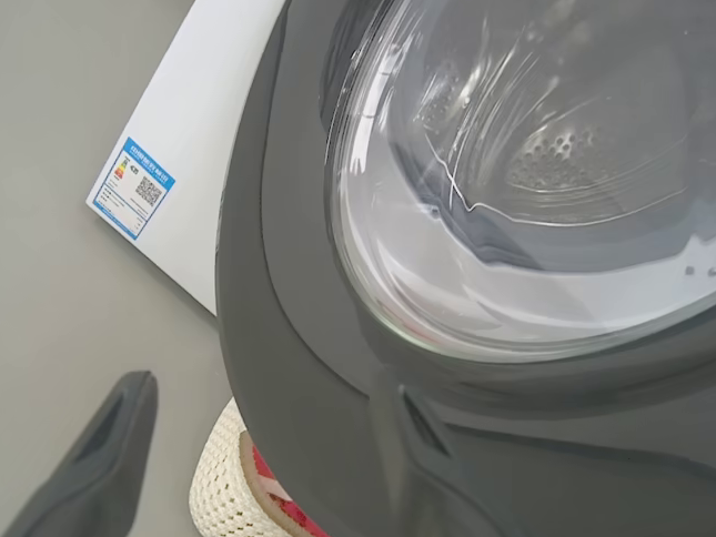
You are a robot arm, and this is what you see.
less depth (point column 577, row 180 vs point column 174, row 266): Point column 577, row 180.
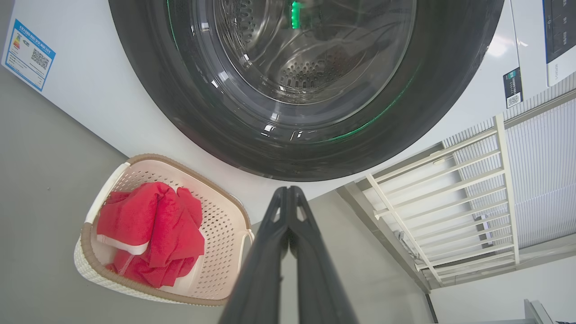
less depth (point column 247, row 221 vs point column 358, row 46): Point column 358, row 46.
